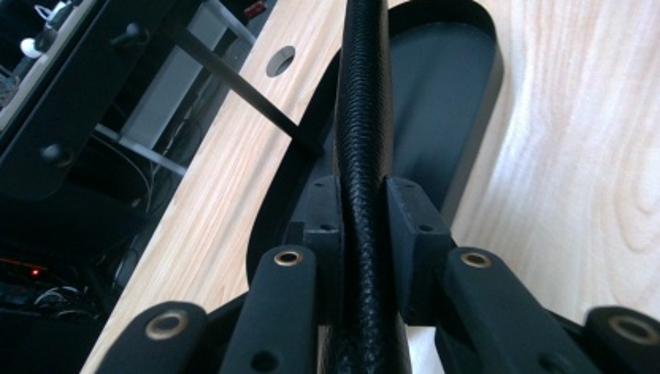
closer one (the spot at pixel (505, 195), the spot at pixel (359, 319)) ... spot at pixel (359, 319)
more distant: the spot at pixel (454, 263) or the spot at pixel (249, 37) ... spot at pixel (249, 37)
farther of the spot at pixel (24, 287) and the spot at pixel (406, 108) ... spot at pixel (24, 287)
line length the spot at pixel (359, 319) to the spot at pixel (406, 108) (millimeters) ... 241
